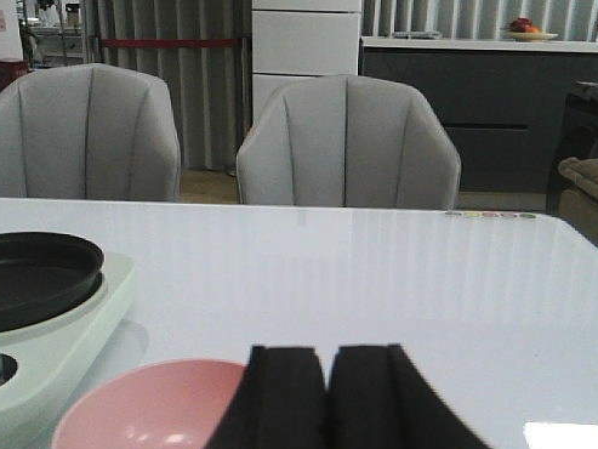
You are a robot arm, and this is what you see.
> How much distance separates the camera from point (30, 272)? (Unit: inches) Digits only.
21.2
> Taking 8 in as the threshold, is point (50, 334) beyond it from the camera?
Yes.
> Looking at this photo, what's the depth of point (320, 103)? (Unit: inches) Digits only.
53.3
